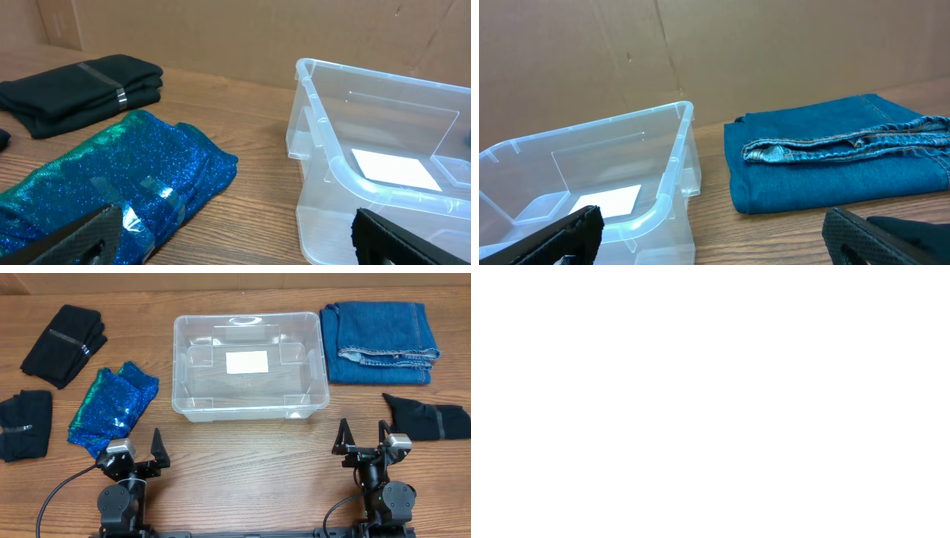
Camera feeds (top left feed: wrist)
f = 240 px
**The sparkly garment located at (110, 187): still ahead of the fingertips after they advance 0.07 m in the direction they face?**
yes

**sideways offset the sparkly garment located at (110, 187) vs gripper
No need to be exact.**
left by 0.12 m

